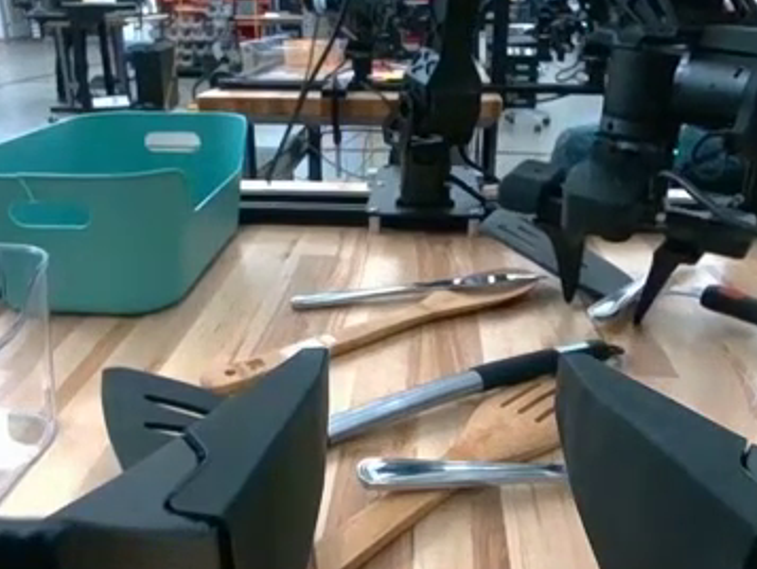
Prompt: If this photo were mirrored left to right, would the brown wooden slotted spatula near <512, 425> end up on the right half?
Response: no

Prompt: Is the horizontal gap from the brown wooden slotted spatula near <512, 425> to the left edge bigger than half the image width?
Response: yes

